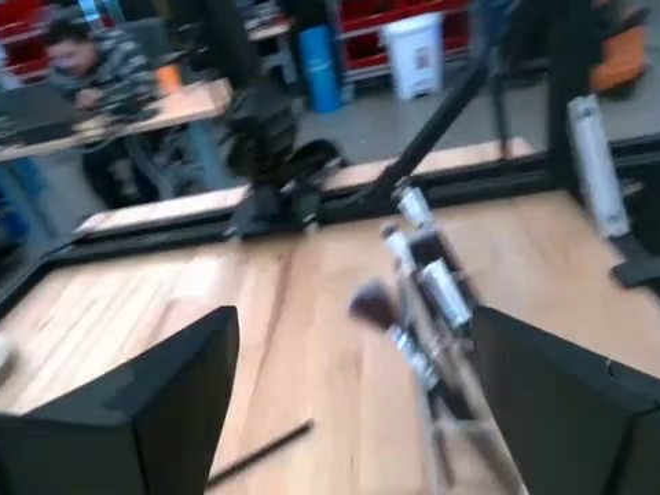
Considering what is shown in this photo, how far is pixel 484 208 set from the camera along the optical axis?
0.542 meters

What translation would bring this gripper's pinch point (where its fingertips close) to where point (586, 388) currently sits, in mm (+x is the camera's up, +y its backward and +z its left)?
(-2, 40, -33)

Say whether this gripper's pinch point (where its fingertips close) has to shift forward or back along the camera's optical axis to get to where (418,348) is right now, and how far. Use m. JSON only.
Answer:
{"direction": "forward", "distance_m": 0.146}

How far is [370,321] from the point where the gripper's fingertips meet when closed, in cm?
15.1

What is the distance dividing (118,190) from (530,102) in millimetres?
2603

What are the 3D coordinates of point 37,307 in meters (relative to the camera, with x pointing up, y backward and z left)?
(-0.079, -0.571, 0.386)

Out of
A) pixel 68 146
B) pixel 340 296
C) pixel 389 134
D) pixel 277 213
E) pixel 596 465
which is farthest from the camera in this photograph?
pixel 389 134

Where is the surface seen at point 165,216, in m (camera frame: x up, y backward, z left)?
(0.048, -0.681, 0.255)

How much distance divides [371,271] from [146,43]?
223.5cm

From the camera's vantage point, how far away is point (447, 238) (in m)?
0.504

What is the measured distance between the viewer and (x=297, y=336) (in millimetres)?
421

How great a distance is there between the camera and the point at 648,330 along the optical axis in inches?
13.52

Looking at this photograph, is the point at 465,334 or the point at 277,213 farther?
the point at 277,213

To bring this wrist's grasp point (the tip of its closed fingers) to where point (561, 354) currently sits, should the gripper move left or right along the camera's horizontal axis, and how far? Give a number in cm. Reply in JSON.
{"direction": "right", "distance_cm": 3.4}

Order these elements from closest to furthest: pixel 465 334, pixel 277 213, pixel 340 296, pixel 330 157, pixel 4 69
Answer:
1. pixel 465 334
2. pixel 340 296
3. pixel 277 213
4. pixel 330 157
5. pixel 4 69

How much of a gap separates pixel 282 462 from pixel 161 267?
0.362 m

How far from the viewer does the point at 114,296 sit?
0.552 meters

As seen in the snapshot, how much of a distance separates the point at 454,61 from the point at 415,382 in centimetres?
384.6

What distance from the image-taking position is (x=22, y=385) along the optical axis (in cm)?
44.5

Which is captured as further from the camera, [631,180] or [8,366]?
[631,180]

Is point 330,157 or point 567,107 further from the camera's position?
point 330,157

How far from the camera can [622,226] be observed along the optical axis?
447 mm

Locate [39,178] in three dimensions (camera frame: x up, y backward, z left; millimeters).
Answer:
(410, -2565, 1721)

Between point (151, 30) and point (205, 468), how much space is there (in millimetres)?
2496

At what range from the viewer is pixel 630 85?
2.845 m

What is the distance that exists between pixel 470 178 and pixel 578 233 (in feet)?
0.518

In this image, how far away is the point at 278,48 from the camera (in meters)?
3.425
